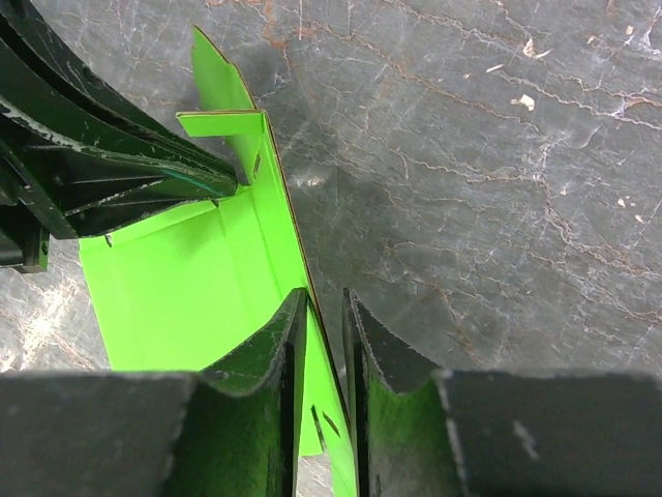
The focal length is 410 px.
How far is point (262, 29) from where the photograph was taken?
0.224 m

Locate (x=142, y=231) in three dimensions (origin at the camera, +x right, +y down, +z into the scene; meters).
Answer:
(-0.110, -0.010, 0.237)

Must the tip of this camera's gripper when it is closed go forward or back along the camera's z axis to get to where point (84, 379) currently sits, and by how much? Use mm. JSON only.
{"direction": "back", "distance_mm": 115}

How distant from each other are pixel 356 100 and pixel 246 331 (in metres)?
0.140

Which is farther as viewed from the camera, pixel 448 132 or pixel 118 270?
pixel 118 270

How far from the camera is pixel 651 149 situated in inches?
7.19

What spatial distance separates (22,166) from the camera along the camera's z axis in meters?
0.138

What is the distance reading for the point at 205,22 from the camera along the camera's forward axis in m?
0.232

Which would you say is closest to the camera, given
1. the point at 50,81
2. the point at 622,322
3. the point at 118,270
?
the point at 50,81

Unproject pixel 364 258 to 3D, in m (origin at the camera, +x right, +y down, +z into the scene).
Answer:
(0.019, 0.005, 0.216)

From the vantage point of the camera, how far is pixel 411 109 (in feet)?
0.679

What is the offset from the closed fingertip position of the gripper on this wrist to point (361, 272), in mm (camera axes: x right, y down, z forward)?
(20, -6, 68)

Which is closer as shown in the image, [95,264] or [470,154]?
[470,154]

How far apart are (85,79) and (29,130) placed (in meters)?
0.031

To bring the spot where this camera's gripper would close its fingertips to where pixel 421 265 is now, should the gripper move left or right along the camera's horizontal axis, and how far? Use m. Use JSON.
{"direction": "right", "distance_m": 0.050}

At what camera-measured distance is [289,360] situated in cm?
8.5

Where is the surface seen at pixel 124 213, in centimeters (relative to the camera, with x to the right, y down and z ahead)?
(-10.2, -1.8, 20.0)

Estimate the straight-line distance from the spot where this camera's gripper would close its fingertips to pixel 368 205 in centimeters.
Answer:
8.1

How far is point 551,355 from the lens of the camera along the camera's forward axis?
0.197 m

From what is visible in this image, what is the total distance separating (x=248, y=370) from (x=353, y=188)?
0.151m

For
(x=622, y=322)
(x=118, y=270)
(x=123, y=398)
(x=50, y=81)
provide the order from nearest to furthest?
(x=123, y=398) → (x=50, y=81) → (x=622, y=322) → (x=118, y=270)

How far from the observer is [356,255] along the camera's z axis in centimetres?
21.7

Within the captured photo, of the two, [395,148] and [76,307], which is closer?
[395,148]

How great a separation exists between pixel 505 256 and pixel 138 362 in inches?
8.61

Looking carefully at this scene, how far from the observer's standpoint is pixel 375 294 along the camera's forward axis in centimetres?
21.6

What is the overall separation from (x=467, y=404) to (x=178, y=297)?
226 millimetres

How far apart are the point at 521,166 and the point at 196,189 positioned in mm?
161
